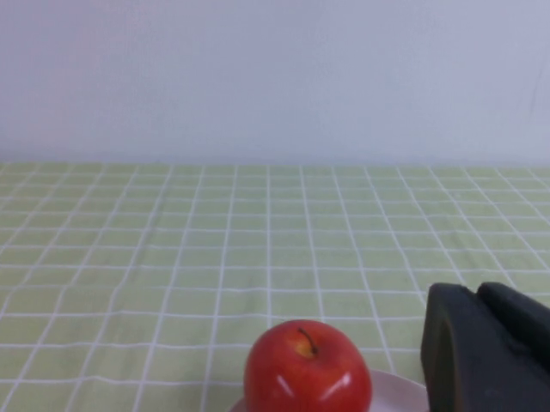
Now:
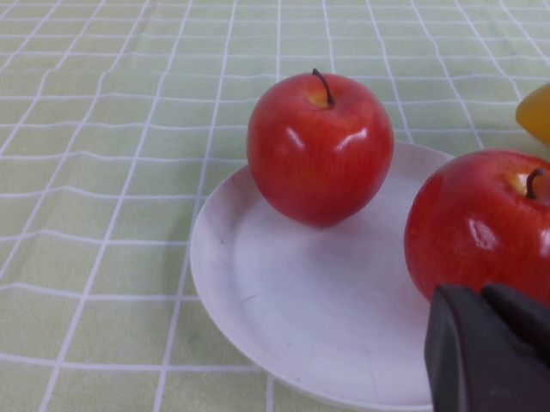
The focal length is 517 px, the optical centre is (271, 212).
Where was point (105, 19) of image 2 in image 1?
[117, 230]
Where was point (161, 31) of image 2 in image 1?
[167, 242]
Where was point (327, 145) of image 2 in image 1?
[314, 396]
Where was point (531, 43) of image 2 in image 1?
[487, 255]
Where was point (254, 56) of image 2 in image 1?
[248, 267]
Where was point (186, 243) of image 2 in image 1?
out of view
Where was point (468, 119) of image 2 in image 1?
hidden
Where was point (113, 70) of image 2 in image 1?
[123, 285]
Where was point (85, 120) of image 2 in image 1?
[97, 340]
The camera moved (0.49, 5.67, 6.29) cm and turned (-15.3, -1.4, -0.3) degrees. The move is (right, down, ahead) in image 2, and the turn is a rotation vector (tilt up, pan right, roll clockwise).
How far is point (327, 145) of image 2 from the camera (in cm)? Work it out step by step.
Match in image 1: (314, 396)
Lens distortion: small
Corrected for the turn = (314, 396) rotated by (15.3, 1.4, 0.3) degrees = (324, 251)
Shift in y = 251 − 145 = 106 px
Pixels from centre = 251 − 212 = 39 px
Depth = (focal length × move down − pixels from centre × move ahead) / shift = (517 × 5.67 − 39 × 6.29) / 106 = (2931.39 − 245.31) / 106 = 2686.08 / 106 = 25.3 cm
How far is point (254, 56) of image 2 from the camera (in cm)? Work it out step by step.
Match in image 1: (248, 267)
Lens distortion: small
Corrected for the turn = (248, 267) rotated by (15.3, 1.4, 0.3) degrees = (261, 128)
Shift in y = 128 − 56 = 72 px
Pixels from centre = 128 − 212 = -84 px
Depth = (focal length × move down − pixels from centre × move ahead) / shift = (517 × 5.67 − (-84) × 6.29) / 72 = (2931.39 − (-528.36)) / 72 = 3459.75 / 72 = 48.1 cm
